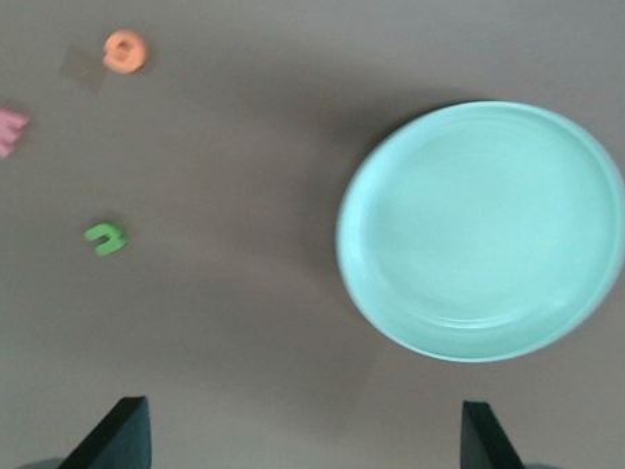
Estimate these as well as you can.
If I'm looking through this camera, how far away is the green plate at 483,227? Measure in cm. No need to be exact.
38 centimetres

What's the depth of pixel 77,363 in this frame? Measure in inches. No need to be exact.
19 inches

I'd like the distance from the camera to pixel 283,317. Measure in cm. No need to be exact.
43 centimetres

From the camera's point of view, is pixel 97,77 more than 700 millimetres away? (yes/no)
No

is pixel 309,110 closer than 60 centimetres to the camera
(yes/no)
Yes

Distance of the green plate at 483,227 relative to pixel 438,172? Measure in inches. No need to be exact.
2 inches

